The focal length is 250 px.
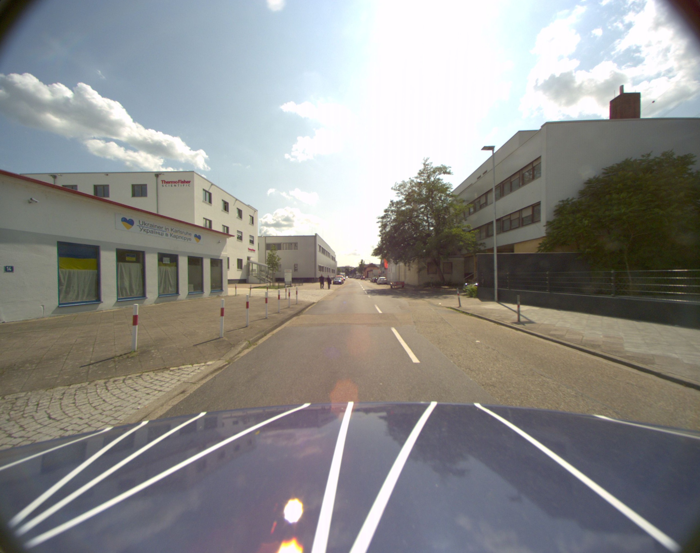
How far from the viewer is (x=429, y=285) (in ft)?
98.6

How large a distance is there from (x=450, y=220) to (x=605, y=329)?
20.5m

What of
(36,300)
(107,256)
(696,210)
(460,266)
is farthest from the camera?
(460,266)

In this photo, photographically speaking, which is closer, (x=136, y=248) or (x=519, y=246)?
(x=136, y=248)

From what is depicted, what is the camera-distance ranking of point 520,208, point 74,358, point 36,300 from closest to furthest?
point 74,358 < point 36,300 < point 520,208

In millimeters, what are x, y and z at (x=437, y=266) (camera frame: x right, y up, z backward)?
(10690, 1547, -30475)

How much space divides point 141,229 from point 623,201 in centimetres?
2604

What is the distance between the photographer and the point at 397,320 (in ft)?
30.4

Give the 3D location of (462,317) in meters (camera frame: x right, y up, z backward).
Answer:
(4.48, -1.56, -9.94)

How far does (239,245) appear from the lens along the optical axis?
39.4 metres

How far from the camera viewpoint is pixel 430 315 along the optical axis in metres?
10.4

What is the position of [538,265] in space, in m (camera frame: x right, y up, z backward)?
(11.59, 0.87, -15.27)

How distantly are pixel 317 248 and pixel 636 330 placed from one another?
168ft

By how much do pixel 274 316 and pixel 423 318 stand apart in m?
5.92

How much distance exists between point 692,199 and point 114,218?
30474 millimetres

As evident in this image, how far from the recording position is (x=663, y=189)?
14103 mm

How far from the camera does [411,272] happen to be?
118 ft

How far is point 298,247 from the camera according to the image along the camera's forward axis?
55016 mm

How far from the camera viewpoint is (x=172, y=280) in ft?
44.8

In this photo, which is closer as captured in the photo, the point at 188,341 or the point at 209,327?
the point at 188,341

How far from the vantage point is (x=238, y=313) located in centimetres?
1063

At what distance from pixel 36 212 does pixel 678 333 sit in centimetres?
1929

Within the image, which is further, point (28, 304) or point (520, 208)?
point (520, 208)
